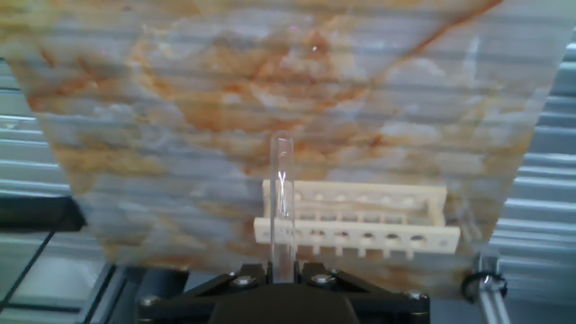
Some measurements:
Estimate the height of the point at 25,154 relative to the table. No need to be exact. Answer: 0 cm
